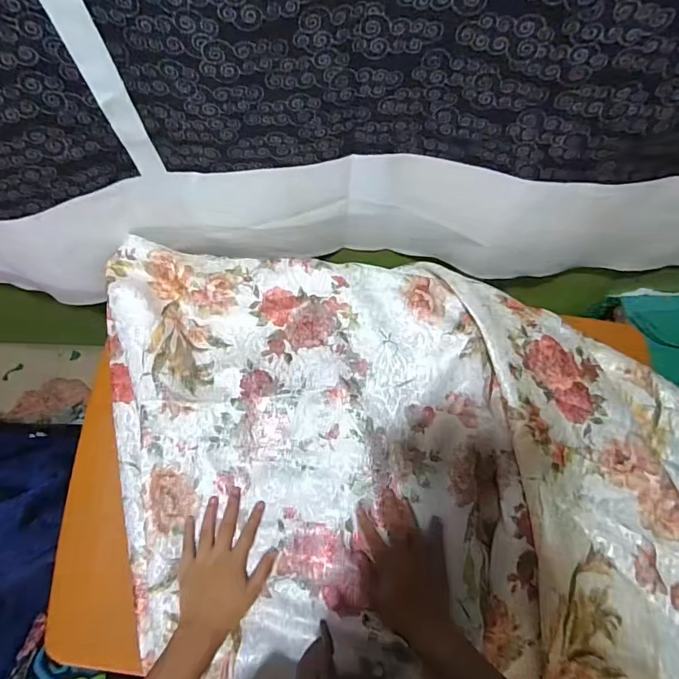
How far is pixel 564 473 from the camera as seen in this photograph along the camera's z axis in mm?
537

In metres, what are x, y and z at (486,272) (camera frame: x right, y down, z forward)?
(0.233, -0.106, 0.768)

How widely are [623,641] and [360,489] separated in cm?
32.3

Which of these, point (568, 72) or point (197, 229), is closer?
point (568, 72)

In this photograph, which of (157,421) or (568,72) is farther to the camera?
(157,421)

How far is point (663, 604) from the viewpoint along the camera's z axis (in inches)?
21.01

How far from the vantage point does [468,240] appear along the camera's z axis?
71.6cm

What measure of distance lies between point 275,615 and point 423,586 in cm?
17.0

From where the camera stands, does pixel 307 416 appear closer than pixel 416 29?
No

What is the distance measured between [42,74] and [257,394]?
37.9 cm

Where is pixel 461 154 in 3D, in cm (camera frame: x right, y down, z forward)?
(13.6, -20.8, 54.8)

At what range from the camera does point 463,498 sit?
1.784ft

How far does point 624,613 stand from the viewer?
0.519 metres

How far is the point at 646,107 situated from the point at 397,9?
251 mm

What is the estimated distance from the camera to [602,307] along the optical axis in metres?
0.944

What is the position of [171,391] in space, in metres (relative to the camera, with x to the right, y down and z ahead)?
(-0.209, 0.065, 0.565)

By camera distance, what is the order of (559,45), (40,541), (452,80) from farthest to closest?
(40,541), (452,80), (559,45)

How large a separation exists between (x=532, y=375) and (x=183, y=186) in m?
0.524

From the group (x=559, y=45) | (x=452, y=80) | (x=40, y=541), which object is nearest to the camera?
(x=559, y=45)

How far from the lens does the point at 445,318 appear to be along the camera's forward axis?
2.075 ft

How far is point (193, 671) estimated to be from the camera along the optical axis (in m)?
0.426

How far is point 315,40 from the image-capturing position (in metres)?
0.405

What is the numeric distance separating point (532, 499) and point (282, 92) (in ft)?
1.620
